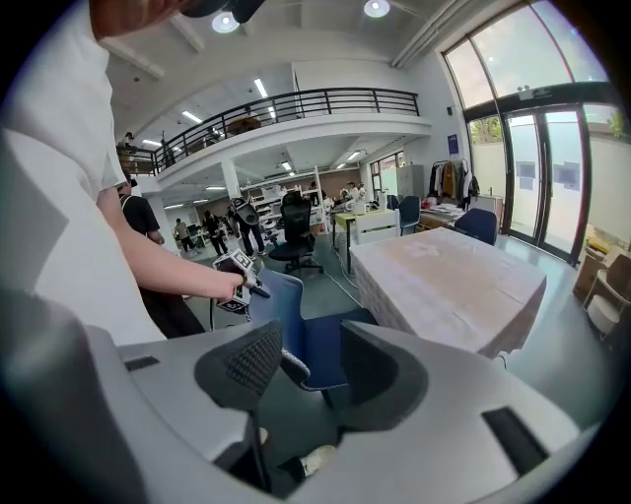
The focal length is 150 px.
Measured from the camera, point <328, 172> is 5.40 meters away.
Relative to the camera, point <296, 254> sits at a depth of 1.75 meters.
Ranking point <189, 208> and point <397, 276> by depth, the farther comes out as point <189, 208>.
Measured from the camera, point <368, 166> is 5.13 meters away.
